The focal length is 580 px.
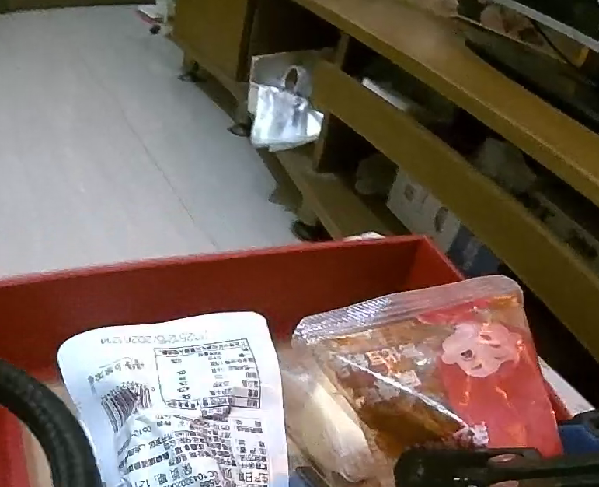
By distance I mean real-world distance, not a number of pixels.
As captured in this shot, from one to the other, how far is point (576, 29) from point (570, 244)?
0.332m

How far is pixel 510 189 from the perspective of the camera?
0.571 metres

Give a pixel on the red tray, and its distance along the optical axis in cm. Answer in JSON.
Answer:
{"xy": [200, 283], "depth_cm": 31.2}

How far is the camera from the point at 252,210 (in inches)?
40.72

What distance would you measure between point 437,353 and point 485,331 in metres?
0.021

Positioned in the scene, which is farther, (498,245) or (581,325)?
(498,245)

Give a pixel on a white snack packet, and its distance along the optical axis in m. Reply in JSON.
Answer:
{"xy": [185, 438], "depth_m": 0.140}

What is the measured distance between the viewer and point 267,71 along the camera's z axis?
1039 millimetres

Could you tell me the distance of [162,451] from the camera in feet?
0.447

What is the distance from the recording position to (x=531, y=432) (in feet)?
0.524

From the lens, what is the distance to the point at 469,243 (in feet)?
2.321

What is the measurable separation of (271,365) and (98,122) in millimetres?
1216

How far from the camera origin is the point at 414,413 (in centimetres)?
16.5

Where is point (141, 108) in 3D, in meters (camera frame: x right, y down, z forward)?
(-0.370, -0.337, 1.354)

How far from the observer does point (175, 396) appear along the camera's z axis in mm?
148

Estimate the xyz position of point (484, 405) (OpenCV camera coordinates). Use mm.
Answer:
(57, 46, 164)

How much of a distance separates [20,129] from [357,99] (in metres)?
0.808

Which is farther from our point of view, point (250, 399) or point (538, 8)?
point (538, 8)

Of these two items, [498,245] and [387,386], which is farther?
[498,245]
